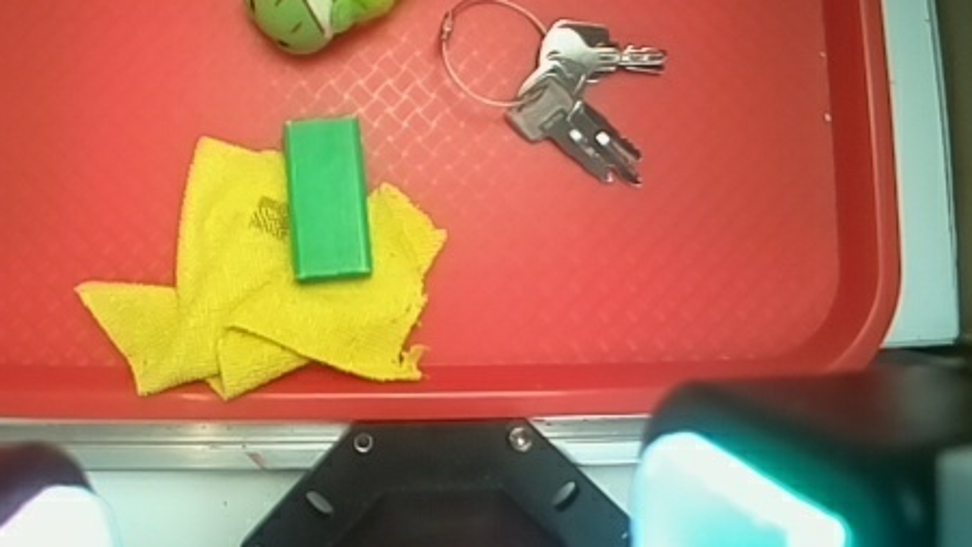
### How much jaw opening does the green block require? No need to be exact.
about 3 cm

### What is the true length of the green block, not its size in pixels? No need to be exact.
about 6 cm

### Measure the yellow cloth at (258,273) to the green block at (325,197), straight line. No need to be exact.
about 4 cm

